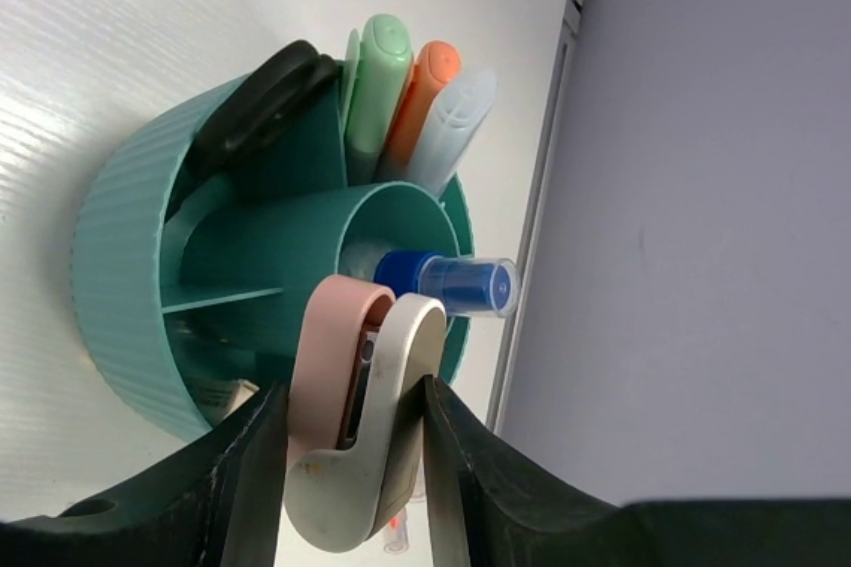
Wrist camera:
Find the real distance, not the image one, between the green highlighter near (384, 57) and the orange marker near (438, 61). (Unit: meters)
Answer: Approx. 0.020 m.
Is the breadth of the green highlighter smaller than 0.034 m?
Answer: Yes.
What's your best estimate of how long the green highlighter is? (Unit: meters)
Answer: Approx. 0.052 m.
